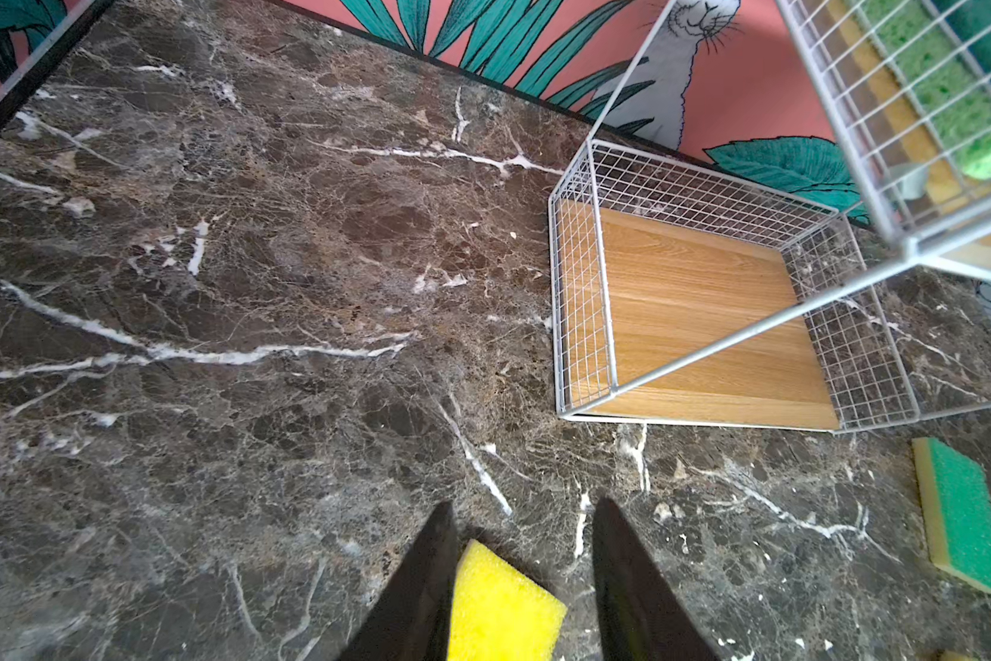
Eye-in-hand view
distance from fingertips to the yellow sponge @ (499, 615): 187 mm.
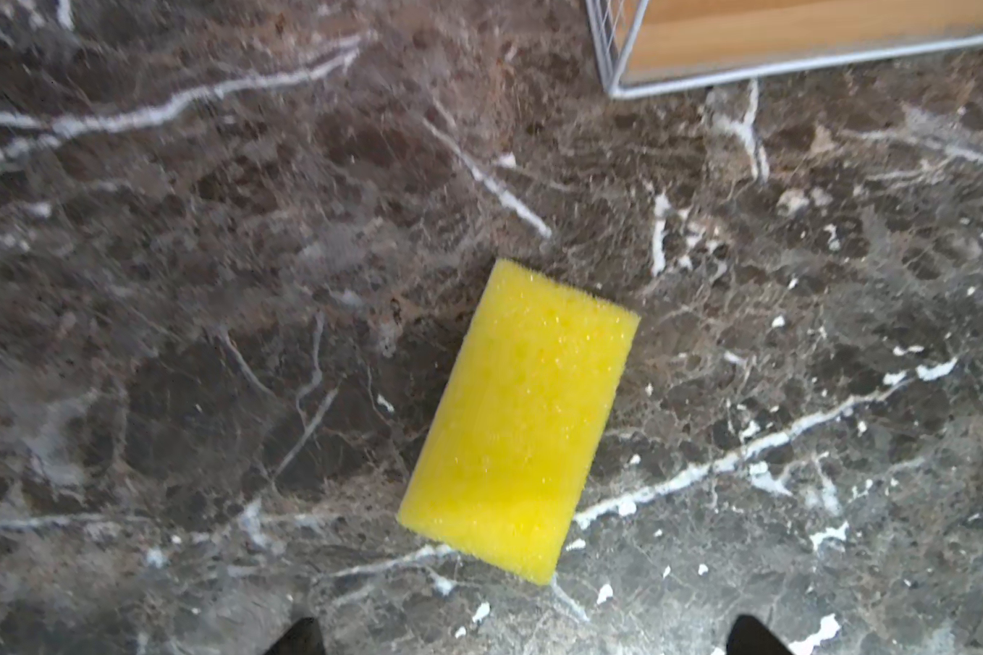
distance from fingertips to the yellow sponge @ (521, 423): 115 mm.
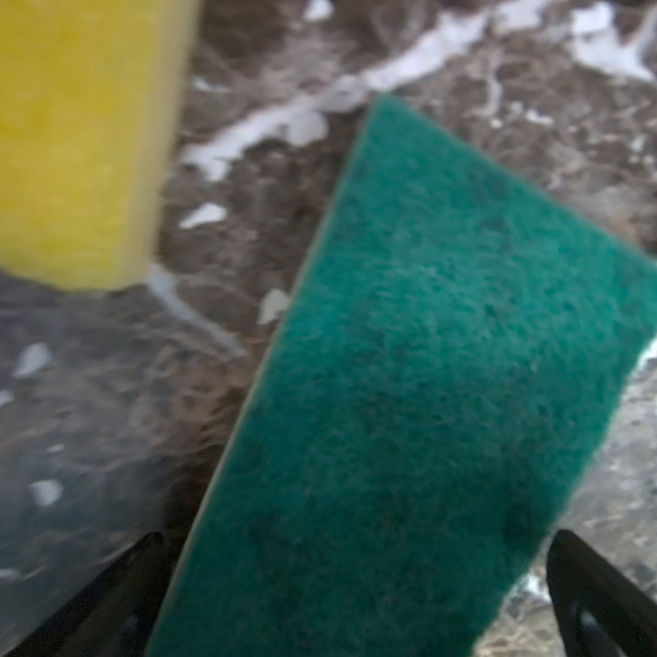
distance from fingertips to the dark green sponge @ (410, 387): 43 mm.
